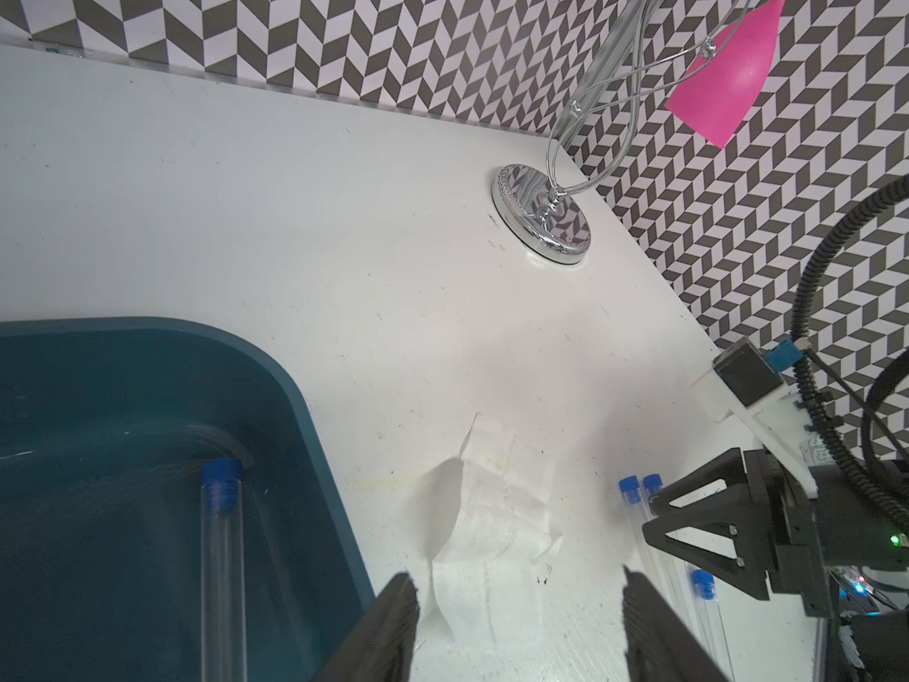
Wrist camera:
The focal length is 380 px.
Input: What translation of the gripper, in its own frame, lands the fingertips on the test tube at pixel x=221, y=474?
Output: Left 13.3 centimetres; down 3.9 centimetres; forward 7.8 centimetres.
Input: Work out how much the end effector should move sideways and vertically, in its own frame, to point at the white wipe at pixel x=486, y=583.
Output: Left 0.8 centimetres; down 13.2 centimetres.
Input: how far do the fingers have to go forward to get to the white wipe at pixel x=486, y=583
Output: 9.0 centimetres.
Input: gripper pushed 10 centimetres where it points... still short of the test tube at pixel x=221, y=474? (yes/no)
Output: No.
